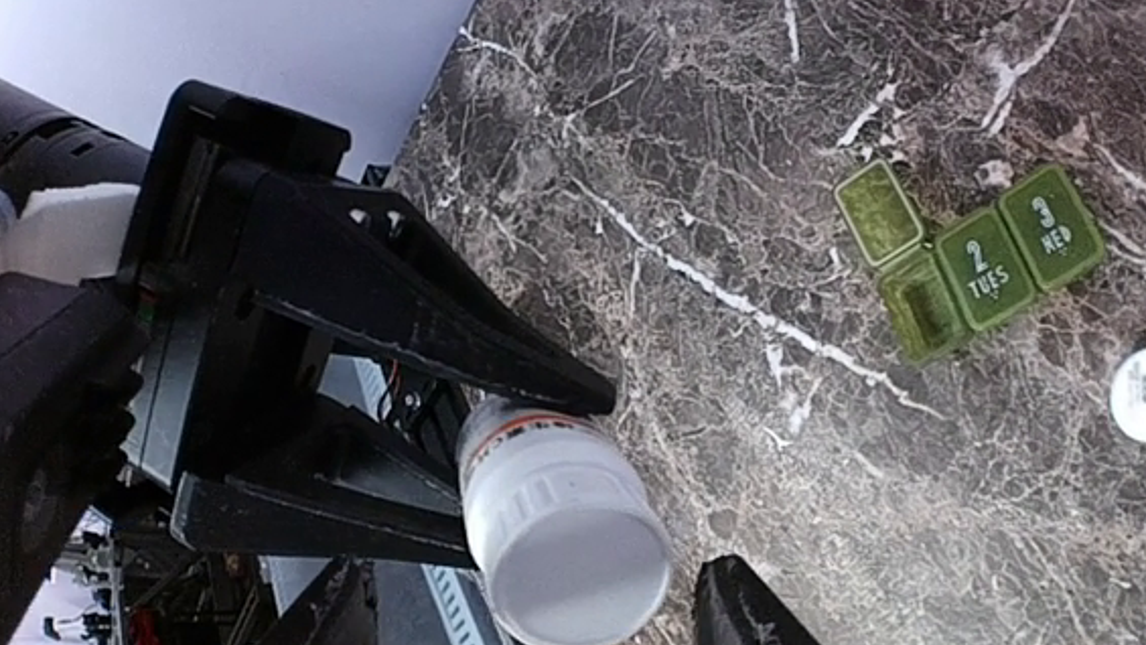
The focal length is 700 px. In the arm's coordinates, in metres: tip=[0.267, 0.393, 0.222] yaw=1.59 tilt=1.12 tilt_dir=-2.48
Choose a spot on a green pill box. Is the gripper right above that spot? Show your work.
Green pill box: at (1049, 222)
Spot straight below the gripper: (535, 592)
Error right in the picture: about 0.052 m
Error up in the picture: about 0.088 m
Picture right, in the arm's axes = (cos(yaw), sin(yaw)) = (cos(1.59), sin(1.59)) = (-0.019, 1.000)
Picture up, in the arm's axes = (-sin(yaw), cos(yaw)) = (-1.000, -0.019)
Move = error right * picture right + error up * picture up = 0.052 * (-0.019, 1.000) + 0.088 * (-1.000, -0.019) = (-0.089, 0.050) m
New position = tip + move = (0.267, 0.393) + (-0.089, 0.050) = (0.178, 0.443) m
Distance to move = sqrt((-0.089)^2 + 0.050^2) = 0.102 m
Lined up (within 0.02 m)? 0.102 >= 0.02, so no
